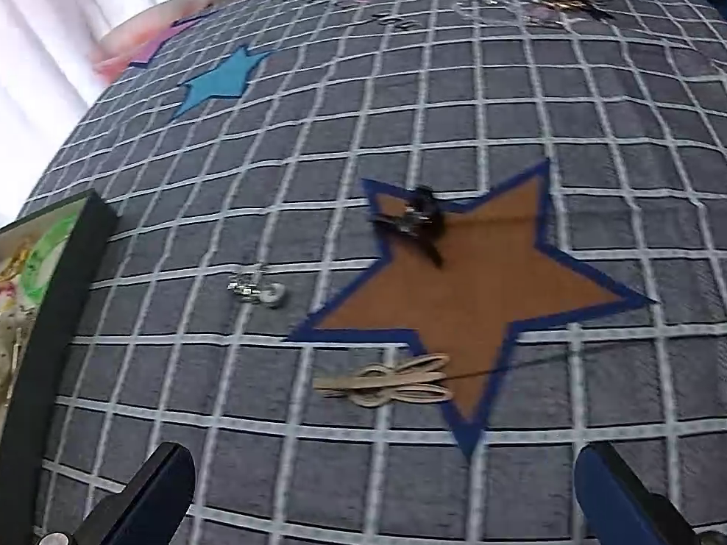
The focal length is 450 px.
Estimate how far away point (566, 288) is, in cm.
19.1
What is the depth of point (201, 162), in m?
0.311
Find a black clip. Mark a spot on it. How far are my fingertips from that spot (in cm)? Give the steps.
Where the fingertips would meet: pixel (386, 443), depth ~ 12.9 cm
Black clip: pixel (421, 222), depth ~ 21.3 cm
Forward = object depth - fingertip depth = 21.3 - 12.9 = 8.4 cm
Right of the fingertips ~ 1.8 cm
Down from the fingertips ~ -8.3 cm
Straight-line distance = sqrt(forward**2 + right**2 + down**2) = sqrt(8.4**2 + 1.8**2 + (-8.3)**2) = 11.9 cm
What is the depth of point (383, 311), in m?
0.209
